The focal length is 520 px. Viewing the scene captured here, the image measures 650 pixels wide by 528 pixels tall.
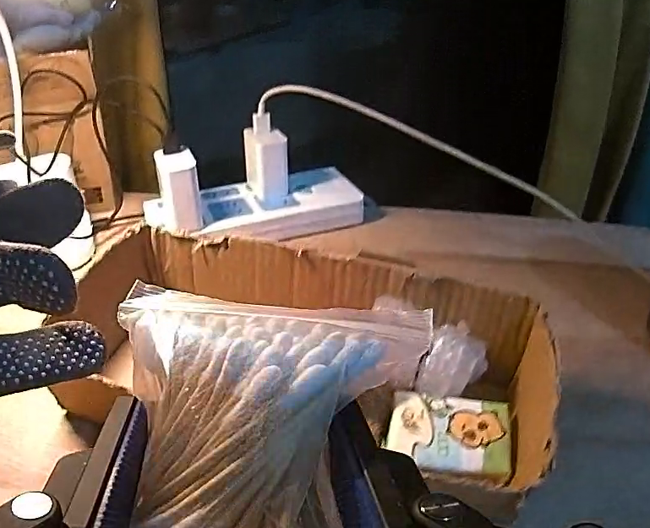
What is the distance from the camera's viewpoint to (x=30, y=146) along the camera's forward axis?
41.7 centimetres

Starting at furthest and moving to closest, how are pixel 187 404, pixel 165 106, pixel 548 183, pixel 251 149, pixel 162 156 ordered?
pixel 548 183, pixel 165 106, pixel 251 149, pixel 162 156, pixel 187 404

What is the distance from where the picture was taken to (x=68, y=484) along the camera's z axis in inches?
3.16

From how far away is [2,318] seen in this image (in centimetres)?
34.5

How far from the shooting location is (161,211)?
0.433m

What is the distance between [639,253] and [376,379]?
0.447 meters

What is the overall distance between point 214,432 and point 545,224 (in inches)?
18.04

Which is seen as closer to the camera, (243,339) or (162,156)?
(243,339)

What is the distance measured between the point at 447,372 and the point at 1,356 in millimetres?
214

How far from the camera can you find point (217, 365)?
11.0cm

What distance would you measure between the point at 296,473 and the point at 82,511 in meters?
0.043

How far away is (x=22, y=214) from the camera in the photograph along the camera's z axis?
0.150 metres

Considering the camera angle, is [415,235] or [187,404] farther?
[415,235]

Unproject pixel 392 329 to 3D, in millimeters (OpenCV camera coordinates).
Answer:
(17, 16, 125)

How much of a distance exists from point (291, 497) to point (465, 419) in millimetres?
176

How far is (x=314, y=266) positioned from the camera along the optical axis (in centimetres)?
30.9

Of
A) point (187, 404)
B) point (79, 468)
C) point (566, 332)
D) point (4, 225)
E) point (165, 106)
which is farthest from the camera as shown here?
point (165, 106)

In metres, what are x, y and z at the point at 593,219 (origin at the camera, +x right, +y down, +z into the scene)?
(0.532, -0.087, 0.924)

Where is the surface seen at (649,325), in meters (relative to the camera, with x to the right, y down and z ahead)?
(0.256, 0.045, 0.347)

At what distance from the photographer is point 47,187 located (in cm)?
15.4

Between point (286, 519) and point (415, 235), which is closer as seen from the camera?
point (286, 519)

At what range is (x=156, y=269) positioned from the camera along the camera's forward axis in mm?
345

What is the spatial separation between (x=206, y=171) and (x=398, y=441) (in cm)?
60.0
